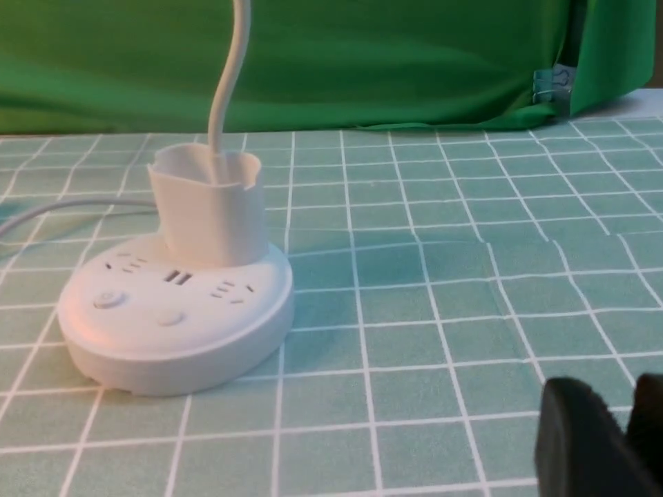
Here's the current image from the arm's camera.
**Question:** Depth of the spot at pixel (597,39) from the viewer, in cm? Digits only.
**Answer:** 58.5

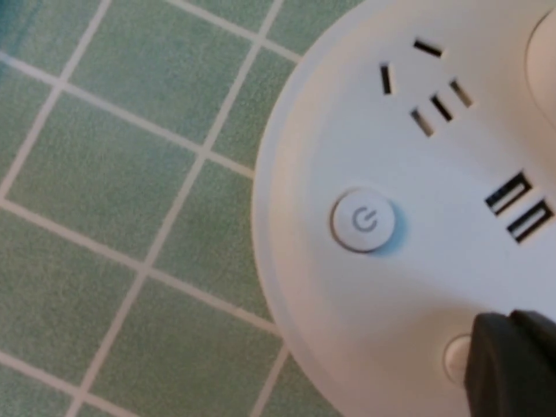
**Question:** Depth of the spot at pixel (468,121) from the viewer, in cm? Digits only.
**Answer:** 12.8

